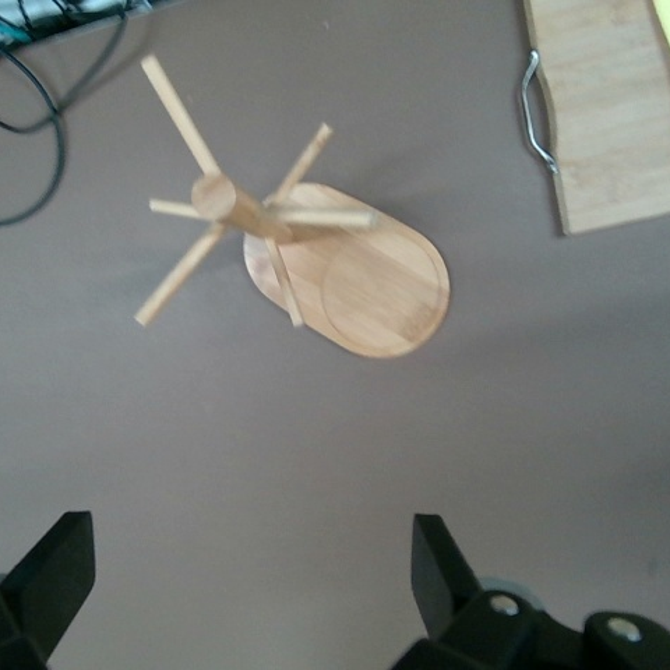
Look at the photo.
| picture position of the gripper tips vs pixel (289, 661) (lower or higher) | Higher. |
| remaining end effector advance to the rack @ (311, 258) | 40.2 cm. |
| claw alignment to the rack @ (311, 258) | Right 3.6 cm and up 11.2 cm. |
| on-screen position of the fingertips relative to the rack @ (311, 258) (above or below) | Below. |
